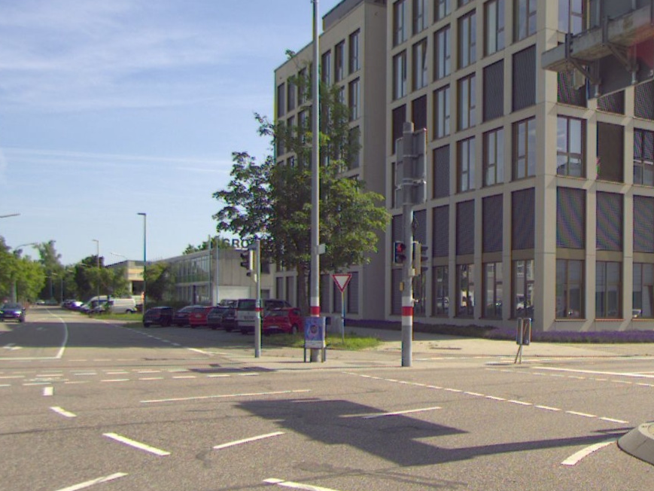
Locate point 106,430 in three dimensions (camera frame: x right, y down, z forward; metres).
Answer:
(-2.34, 1.92, 8.25)

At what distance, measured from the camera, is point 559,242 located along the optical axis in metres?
36.7

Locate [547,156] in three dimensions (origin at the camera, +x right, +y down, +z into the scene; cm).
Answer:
(1108, -432, 3644)

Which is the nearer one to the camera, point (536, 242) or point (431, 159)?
point (536, 242)

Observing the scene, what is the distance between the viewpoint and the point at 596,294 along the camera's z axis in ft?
125

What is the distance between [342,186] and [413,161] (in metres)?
11.8

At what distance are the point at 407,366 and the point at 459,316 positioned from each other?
25.7 meters

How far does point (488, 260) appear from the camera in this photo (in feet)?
134

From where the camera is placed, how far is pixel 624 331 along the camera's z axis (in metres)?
32.7

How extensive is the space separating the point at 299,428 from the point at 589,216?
3252 centimetres

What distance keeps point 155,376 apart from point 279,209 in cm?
1976

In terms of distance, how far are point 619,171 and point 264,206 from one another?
1912 centimetres

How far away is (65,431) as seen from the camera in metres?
8.10

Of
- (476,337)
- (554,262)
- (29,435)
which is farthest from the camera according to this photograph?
(554,262)

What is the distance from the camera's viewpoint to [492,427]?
317 inches

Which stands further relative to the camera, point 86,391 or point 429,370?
point 429,370

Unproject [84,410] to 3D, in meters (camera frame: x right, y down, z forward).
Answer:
(-3.06, 2.05, 9.87)

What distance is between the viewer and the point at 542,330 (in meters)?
32.5

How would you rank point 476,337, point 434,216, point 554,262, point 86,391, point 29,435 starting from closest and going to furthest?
point 29,435
point 86,391
point 476,337
point 554,262
point 434,216

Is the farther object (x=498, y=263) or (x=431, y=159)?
(x=431, y=159)

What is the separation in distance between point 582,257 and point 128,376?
28171mm

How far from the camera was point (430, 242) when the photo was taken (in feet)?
151

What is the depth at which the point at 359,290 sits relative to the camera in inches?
2161
